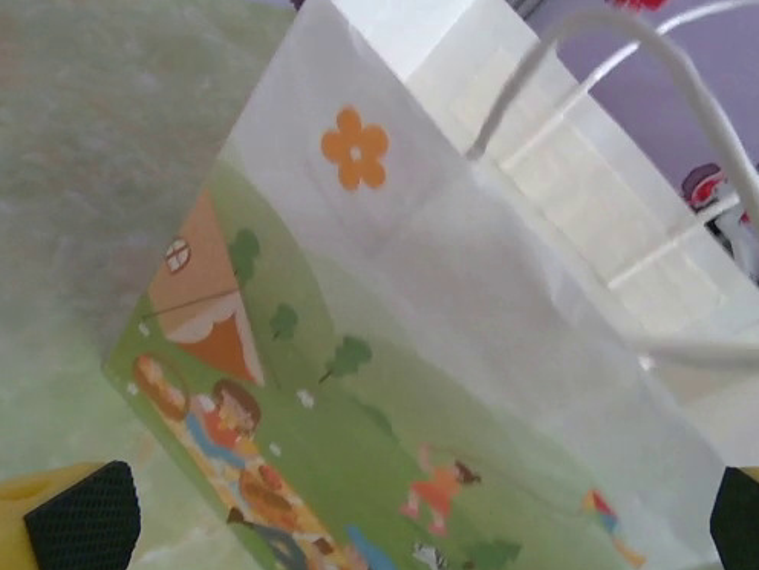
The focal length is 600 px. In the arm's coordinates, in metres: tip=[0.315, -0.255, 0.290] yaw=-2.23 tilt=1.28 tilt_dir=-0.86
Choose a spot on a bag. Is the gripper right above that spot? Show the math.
Bag: pixel (383, 347)
Spot straight below the gripper: below the image
Error right in the image ≈ 0.037 m
Error up in the image ≈ 0.079 m
Image right, in the arm's axes = (cos(yaw), sin(yaw)) = (cos(-2.23), sin(-2.23)) = (-0.612, -0.790)
Image up, in the arm's axes = (-sin(yaw), cos(yaw)) = (0.790, -0.612)
Move = error right × image right + error up × image up = 0.037 × (-0.612, -0.790) + 0.079 × (0.790, -0.612) = (0.040, -0.078) m
Target = tip + move = (0.315, -0.255) + (0.040, -0.078) = (0.355, -0.333) m
Distance to move = √(0.040² + (-0.078)²) = 0.088 m
Lined up (within 0.02 m)? 0.088 ≥ 0.02, so no
